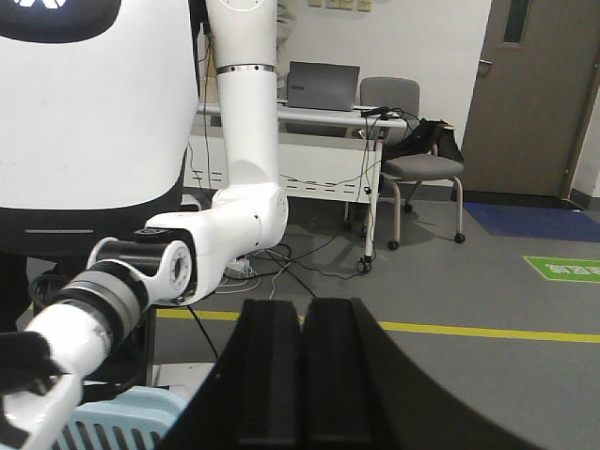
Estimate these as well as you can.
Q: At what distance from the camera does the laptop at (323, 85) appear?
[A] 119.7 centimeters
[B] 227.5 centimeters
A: B
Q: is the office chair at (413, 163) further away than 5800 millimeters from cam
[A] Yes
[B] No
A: B
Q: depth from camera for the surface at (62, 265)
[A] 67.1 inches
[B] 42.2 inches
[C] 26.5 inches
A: C
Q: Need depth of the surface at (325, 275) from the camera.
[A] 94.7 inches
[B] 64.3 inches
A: A
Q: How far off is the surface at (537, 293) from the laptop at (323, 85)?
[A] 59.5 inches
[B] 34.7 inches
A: A
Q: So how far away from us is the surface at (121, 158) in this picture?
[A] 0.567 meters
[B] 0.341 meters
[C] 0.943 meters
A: A
